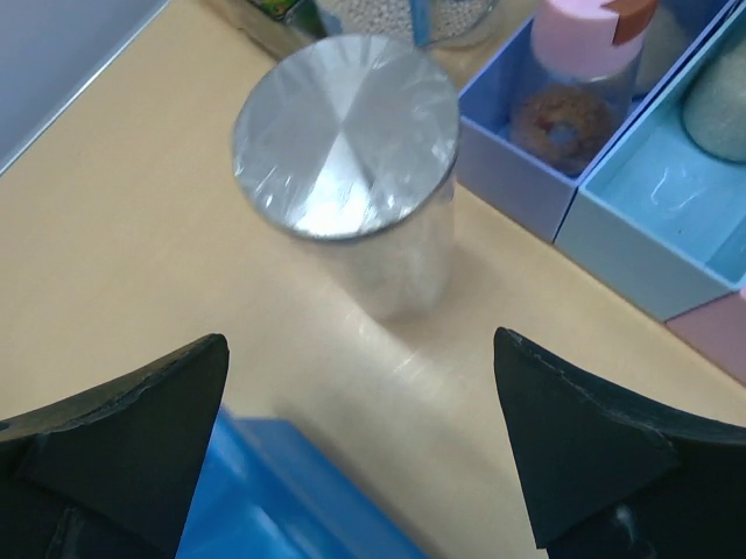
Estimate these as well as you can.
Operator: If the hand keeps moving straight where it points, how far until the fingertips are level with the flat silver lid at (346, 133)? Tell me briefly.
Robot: About 0.035m along the axis.
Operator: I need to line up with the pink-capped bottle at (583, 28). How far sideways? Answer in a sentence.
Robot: My estimate is 0.087m to the right.
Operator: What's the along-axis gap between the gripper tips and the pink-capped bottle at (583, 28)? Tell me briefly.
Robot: About 0.110m.
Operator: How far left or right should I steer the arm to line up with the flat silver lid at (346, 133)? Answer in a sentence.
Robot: It comes to 0.003m to the left.
